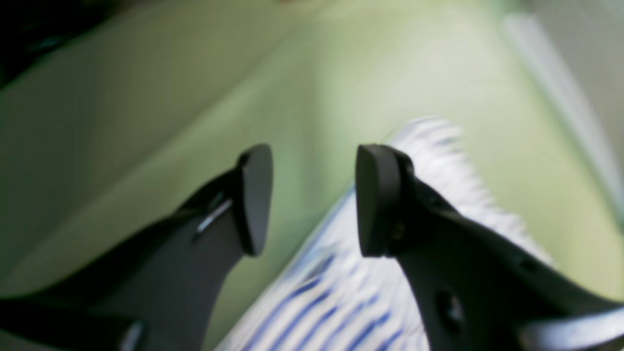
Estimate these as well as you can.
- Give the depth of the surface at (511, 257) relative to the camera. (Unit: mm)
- 56 mm.
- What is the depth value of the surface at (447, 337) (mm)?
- 69 mm.
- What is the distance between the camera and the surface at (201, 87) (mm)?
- 238 mm.
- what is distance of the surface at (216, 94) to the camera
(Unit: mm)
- 242 mm.
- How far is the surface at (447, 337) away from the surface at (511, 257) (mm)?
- 29 mm.
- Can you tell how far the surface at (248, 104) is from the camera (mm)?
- 252 mm.
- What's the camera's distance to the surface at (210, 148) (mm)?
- 227 mm.
